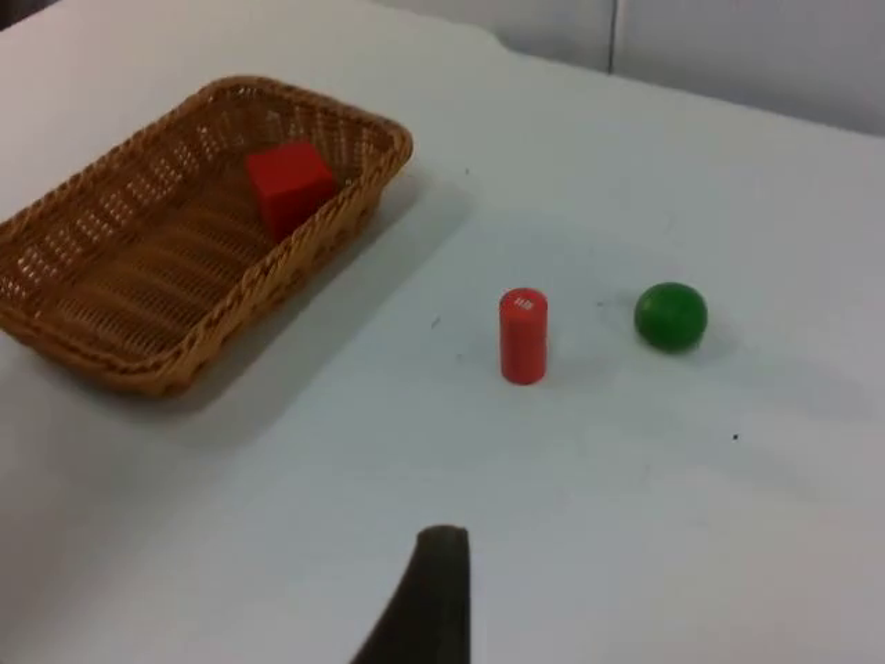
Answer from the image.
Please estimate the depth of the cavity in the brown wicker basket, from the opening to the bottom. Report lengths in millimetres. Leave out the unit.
52
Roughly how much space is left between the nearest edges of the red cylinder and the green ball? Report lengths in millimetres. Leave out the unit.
62
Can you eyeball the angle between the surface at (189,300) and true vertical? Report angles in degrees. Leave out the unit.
89
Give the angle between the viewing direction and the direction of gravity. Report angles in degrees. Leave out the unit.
46
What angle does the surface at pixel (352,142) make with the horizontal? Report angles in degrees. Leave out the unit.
76
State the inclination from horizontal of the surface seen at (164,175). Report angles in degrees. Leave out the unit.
74
